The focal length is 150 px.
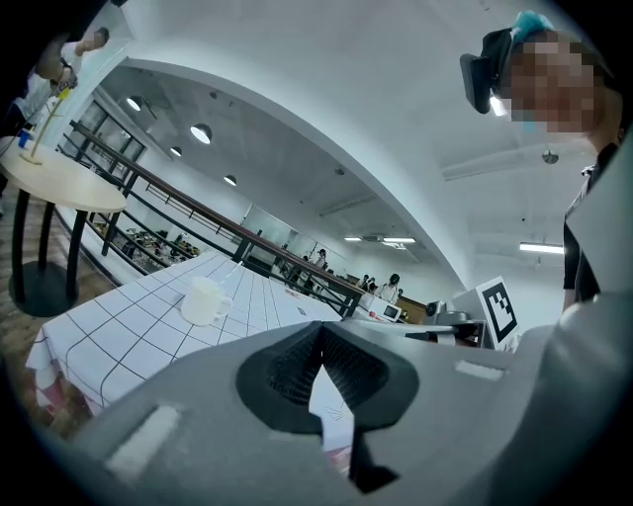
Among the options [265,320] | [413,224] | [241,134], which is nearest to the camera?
[265,320]

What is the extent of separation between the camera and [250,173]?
5011 mm

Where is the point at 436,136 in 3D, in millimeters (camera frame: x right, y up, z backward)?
(1817, 1742, -1574)

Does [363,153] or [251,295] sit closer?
[251,295]

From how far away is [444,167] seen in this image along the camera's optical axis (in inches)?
70.40

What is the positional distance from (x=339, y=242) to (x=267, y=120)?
4.86 m

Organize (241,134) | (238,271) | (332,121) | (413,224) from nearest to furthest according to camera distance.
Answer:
(238,271)
(332,121)
(413,224)
(241,134)

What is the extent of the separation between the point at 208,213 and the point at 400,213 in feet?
5.85

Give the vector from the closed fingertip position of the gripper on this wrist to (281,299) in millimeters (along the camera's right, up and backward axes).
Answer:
(-204, -214, -659)

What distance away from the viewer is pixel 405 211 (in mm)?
1422

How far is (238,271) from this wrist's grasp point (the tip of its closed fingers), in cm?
82.1

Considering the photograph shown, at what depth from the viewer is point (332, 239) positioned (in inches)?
238.71

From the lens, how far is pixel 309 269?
120.5 centimetres

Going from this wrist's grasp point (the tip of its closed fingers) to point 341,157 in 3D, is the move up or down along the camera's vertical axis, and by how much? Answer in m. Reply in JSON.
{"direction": "up", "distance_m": 0.870}

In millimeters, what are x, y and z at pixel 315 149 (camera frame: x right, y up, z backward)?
(-67, 2498, -3277)

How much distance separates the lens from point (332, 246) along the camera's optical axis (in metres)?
6.07

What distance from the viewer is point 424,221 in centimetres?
157.8

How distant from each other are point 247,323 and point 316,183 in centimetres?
478.2

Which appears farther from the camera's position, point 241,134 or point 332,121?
point 241,134

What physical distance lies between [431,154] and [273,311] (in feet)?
9.03

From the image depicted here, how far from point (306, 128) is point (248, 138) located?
152.25 inches

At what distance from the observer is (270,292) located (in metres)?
0.79

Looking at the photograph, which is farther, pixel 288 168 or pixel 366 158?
pixel 288 168

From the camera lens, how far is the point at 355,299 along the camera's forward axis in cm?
143.8

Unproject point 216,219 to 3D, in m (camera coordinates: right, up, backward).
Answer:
(-0.734, 0.221, -0.945)

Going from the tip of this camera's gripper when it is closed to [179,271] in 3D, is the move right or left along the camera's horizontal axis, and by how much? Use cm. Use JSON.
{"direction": "left", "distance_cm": 46.4}

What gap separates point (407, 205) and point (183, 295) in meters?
1.84
